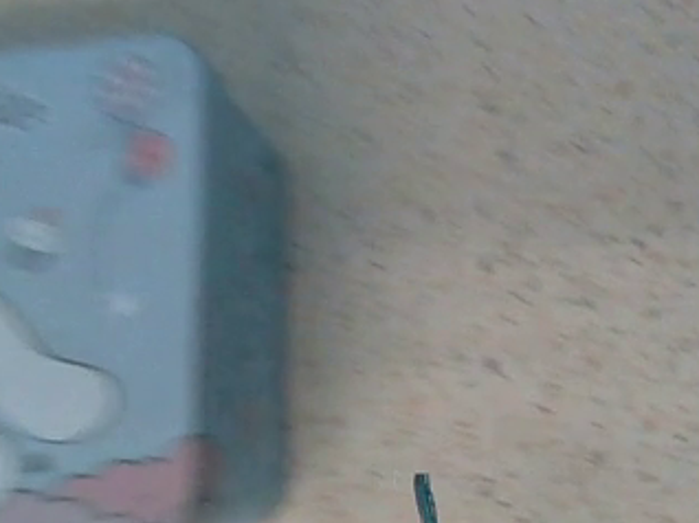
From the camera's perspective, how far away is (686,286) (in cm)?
25.3

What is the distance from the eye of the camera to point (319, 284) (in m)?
0.281

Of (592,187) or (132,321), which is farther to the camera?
(592,187)

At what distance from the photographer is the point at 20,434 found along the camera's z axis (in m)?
0.210

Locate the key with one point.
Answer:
(429, 521)

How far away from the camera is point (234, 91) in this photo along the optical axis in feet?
1.000

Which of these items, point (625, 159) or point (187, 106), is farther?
point (625, 159)

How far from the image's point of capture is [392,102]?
0.951 feet

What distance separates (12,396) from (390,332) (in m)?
0.110

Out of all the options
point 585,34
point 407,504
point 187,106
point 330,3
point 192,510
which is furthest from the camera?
point 330,3

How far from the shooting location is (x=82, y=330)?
0.212 meters

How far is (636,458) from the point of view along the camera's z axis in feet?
0.802

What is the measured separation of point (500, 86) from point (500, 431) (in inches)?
4.42

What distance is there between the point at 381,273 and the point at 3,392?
115 millimetres

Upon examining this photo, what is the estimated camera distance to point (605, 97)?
0.895ft

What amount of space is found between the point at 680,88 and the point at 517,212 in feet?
0.217

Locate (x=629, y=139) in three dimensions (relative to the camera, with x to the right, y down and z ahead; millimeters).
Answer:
(89, -39, 268)

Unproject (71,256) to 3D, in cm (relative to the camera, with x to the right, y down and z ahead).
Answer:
(-6.6, -0.1, 21.7)
